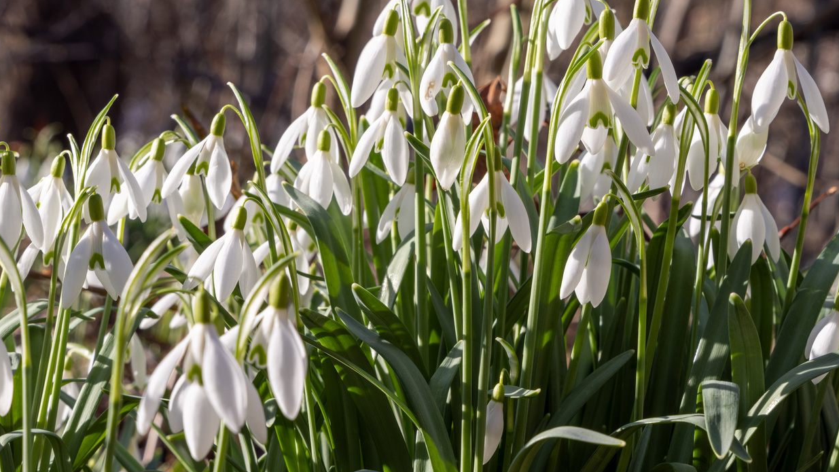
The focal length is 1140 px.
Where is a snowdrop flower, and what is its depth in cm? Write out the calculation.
Position in the image: (199, 384)
Edge pixels: (192, 456), (206, 295)
Size in the image = √((206 − 192)² + (456 − 295)²) = 162 px
Actual size ≈ 3.0 cm
Distance from the camera = focal length × actual size ÷ size in the image = 1140 × 3.0 ÷ 162 = 21.1 cm
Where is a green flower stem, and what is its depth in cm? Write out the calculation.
Position in the image: (806, 206)
Edge pixels: (785, 311), (804, 100)
Size in the image = √((804 − 785)² + (311 − 100)²) = 212 px
Actual size ≈ 5.7 cm
Distance from the camera = focal length × actual size ÷ size in the image = 1140 × 5.7 ÷ 212 = 30.7 cm
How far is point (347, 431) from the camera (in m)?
0.299
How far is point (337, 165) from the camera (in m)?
0.304
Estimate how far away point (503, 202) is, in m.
0.263
